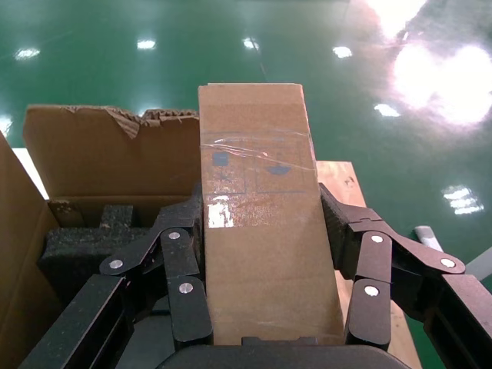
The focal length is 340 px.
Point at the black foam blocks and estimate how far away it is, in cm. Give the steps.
Location: (78, 248)
Opposite edges: (46, 278), (128, 206)
Span in the image = sqrt((128 - 46)^2 + (278 - 206)^2) = 109 px
Real span: about 13.7 cm
Depth = focal length * real span / span in the image = 340 * 13.7 / 109 = 42.7 cm
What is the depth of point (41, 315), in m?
0.42
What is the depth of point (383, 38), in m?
2.36
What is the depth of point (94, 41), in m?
1.88
